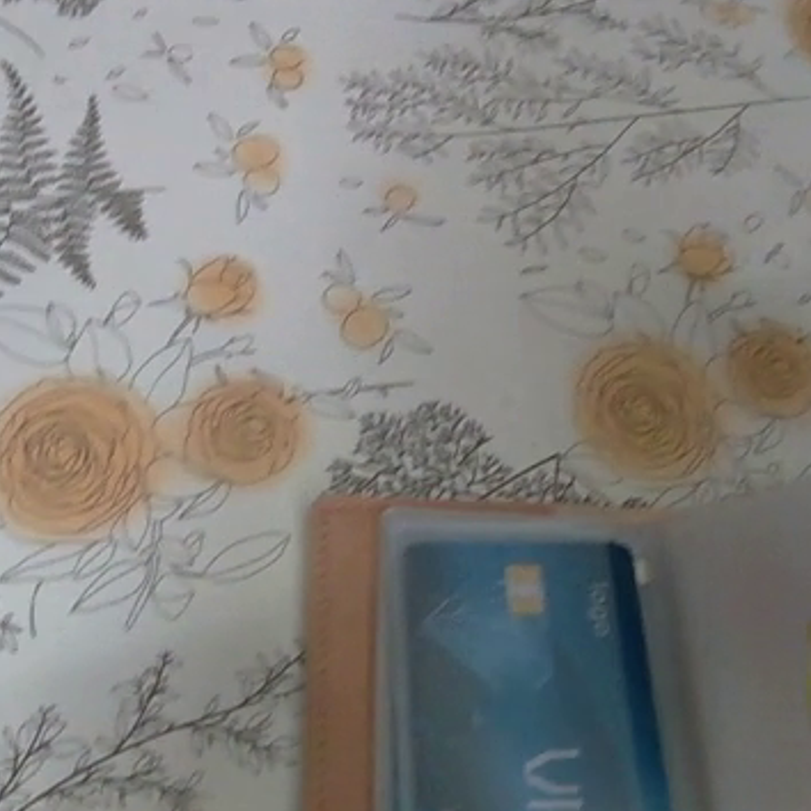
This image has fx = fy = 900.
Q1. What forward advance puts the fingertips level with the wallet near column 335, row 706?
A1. 7.1 cm.

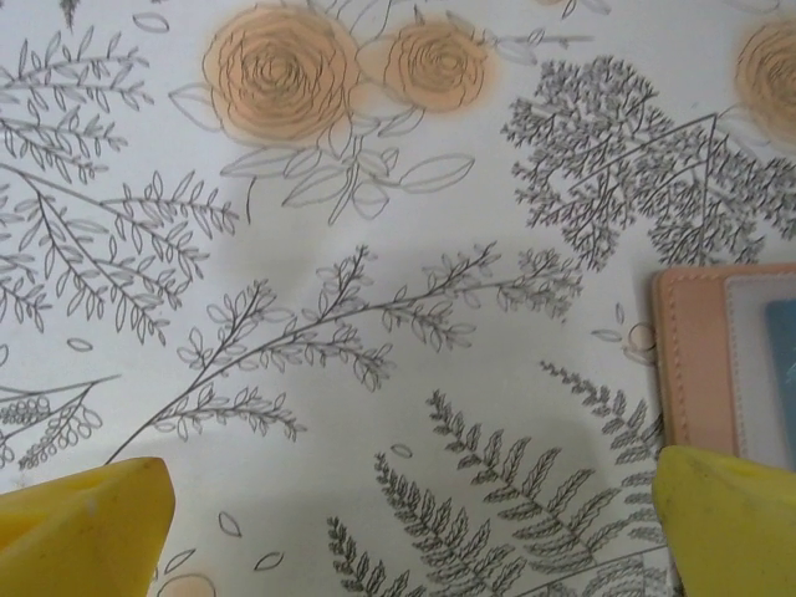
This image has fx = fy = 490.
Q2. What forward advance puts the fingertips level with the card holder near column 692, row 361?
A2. 3.5 cm.

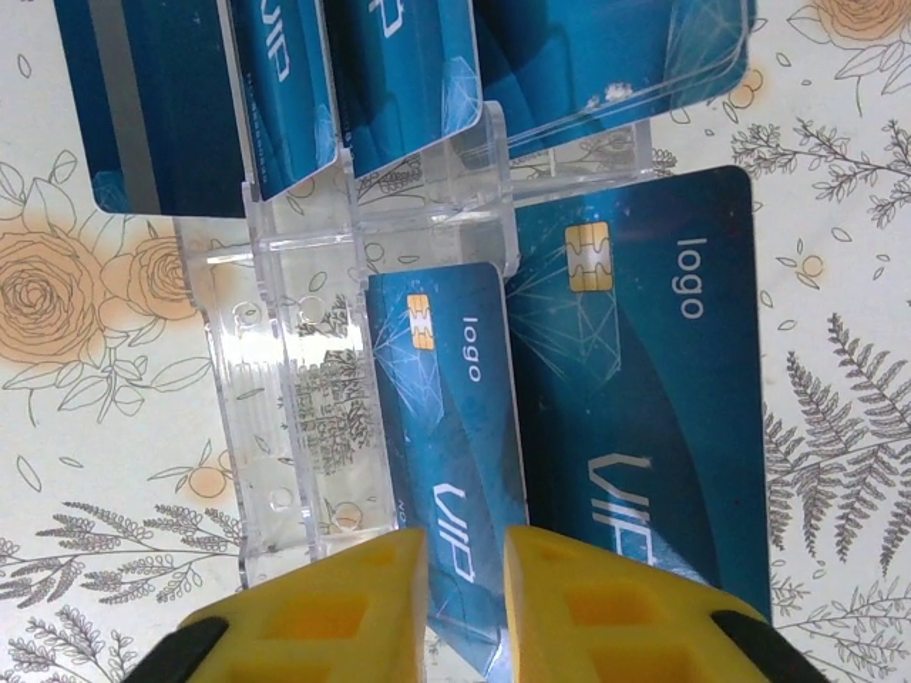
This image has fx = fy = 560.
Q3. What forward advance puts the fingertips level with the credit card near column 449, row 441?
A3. 1.9 cm.

